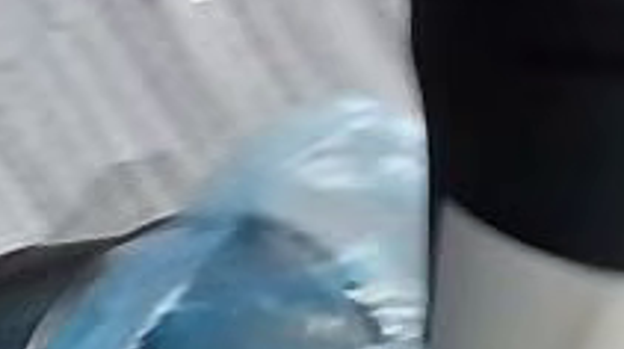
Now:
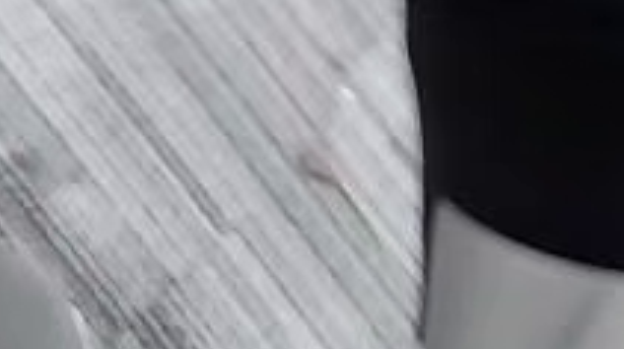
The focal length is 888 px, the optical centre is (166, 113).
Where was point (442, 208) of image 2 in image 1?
on the gripper
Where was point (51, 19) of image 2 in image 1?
out of view
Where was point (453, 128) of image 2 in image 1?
on the gripper
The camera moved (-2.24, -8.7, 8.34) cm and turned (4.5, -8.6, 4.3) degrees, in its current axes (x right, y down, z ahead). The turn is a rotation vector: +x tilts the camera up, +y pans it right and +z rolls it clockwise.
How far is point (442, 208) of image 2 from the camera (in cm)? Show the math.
Same point in image 1: it moves with the camera, so can't triangulate
Estimated depth ~ 7.0 cm
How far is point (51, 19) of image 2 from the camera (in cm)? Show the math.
Same point in image 1: out of view, so can't triangulate
Estimated depth ~ 56.2 cm
